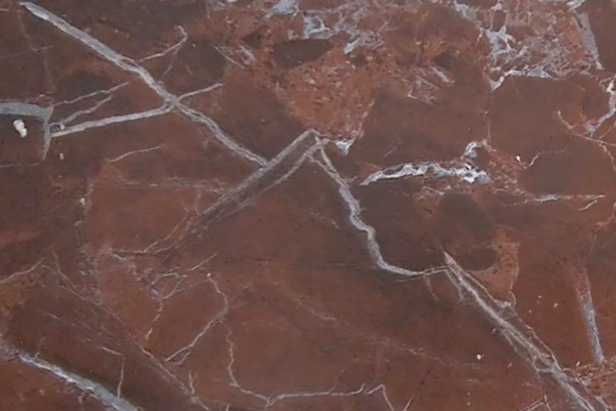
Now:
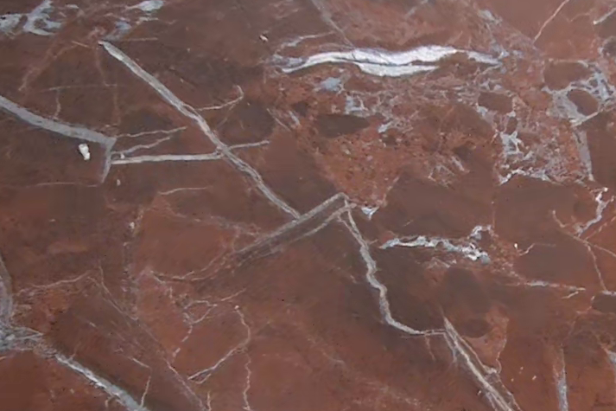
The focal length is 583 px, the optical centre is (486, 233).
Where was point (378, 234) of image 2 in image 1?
[358, 170]
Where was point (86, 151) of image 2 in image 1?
[22, 127]
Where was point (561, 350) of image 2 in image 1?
[583, 270]
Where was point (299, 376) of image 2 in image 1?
[287, 341]
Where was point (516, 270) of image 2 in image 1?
[521, 186]
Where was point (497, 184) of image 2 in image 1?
[488, 91]
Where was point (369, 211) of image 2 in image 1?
[344, 145]
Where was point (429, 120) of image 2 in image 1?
[402, 30]
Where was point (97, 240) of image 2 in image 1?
[47, 224]
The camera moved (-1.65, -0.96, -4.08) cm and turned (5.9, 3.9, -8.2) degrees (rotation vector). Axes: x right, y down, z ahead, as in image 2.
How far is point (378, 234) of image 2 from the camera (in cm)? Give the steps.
Same point in image 1: (358, 170)
Lens distortion: small
Corrected for the turn = (358, 170) rotated by (-5.9, -3.9, 8.2) degrees = (323, 209)
Disparity in x = 323 − 378 = -55 px
Pixels from centre = 323 − 486 = -163 px
Depth = (focal length × move right − pixels from centre × move ahead) ÷ disparity = (583 × (-1.65) − (-163) × (-4.08)) ÷ (-55) = (-961.95 − 665.04) ÷ (-55) = -1626.99 ÷ (-55) = 29.6 cm
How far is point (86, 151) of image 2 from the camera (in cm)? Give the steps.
Same point in image 1: (22, 127)
Lens distortion: small, but non-square pixels can throw off triangulation
Depth by eye ≈ 28.2 cm
